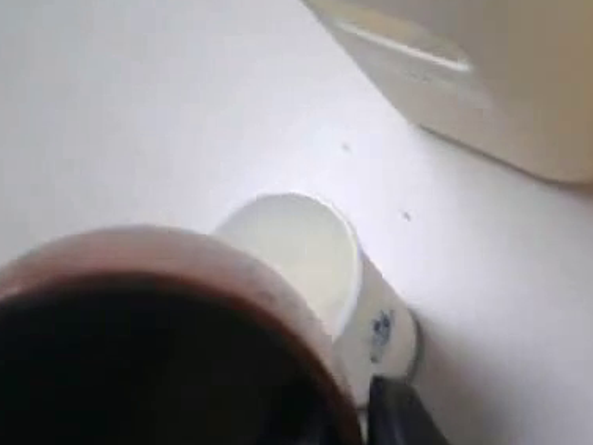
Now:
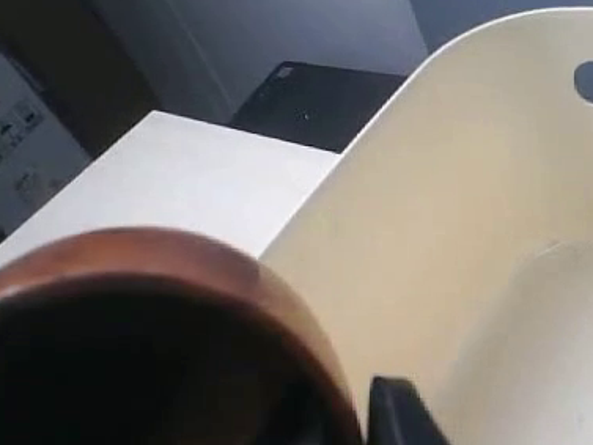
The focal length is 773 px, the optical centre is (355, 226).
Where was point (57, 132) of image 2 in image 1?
out of view
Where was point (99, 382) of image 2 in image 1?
moved
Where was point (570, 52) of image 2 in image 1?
out of view
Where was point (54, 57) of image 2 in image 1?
out of view
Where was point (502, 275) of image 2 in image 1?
out of view
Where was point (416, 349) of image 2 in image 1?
out of view
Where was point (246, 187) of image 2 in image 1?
out of view
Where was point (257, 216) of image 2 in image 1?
out of view
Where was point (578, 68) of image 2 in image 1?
out of view
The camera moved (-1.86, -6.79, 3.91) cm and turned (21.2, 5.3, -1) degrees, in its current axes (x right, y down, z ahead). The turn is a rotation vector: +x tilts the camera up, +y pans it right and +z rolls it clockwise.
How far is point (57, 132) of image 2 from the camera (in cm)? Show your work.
Match in image 1: out of view, so can't triangulate
Depth ≈ 151.1 cm
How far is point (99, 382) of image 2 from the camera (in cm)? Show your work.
Match in image 1: it moved, so can't triangulate
Depth ≈ 12.8 cm
